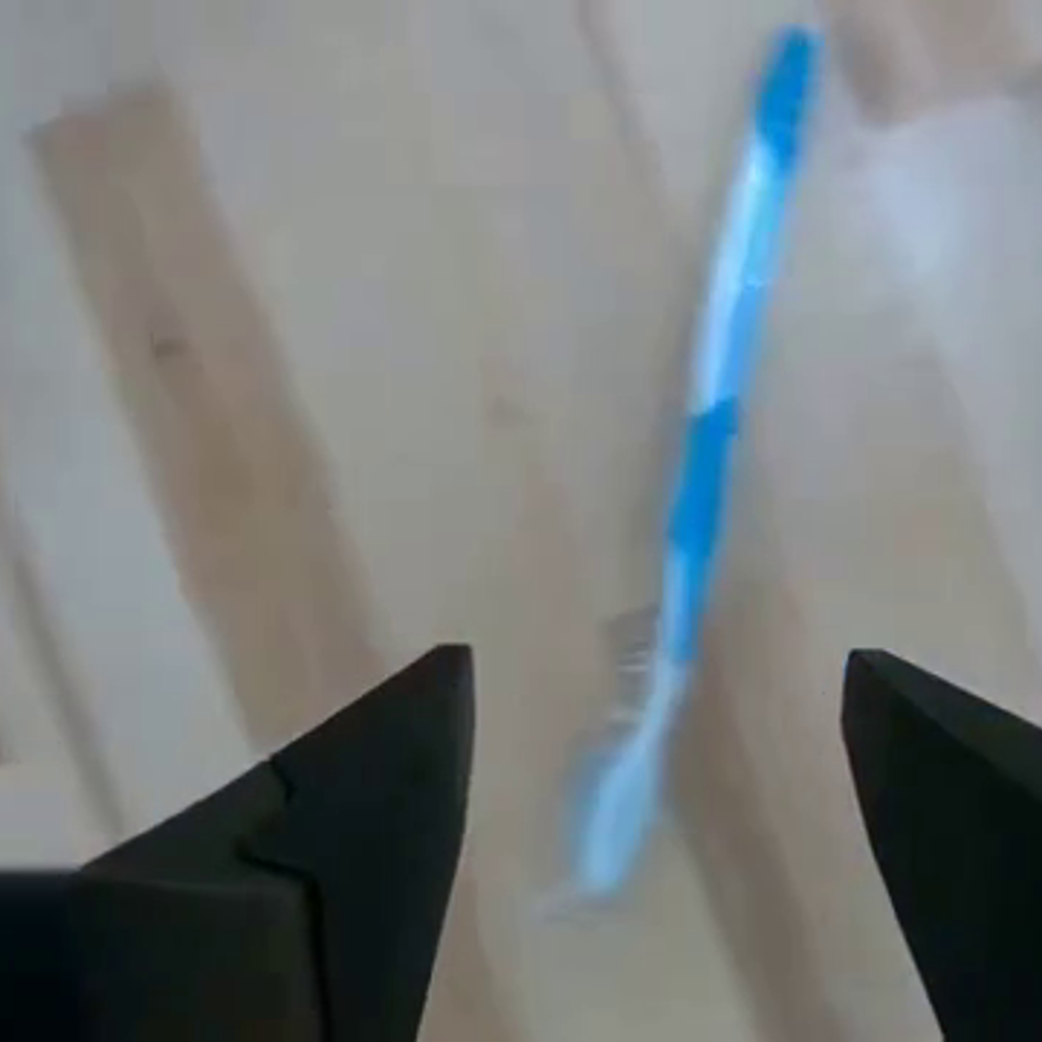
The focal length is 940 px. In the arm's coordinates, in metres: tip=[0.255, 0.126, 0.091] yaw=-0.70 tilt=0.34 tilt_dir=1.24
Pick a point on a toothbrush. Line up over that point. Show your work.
Toothbrush: at (701, 496)
Going straight down, the gripper lands at: (676, 589)
Offset right in the image: about 0.005 m
Offset up in the image: about 0.020 m
Image right, in the arm's axes = (cos(yaw), sin(yaw)) = (cos(-0.70), sin(-0.70)) = (0.765, -0.644)
Image up, in the arm's axes = (-sin(yaw), cos(yaw)) = (0.644, 0.765)
Move = offset right * image right + offset up * image up = 0.005 * (0.765, -0.644) + 0.020 * (0.644, 0.765) = (0.017, 0.012) m
Target = tip + move = (0.255, 0.126) + (0.017, 0.012) = (0.272, 0.138) m
Distance to move = sqrt(0.017^2 + 0.012^2) = 0.021 m
Already lined up (within 0.02 m)? 0.021 >= 0.02, so no
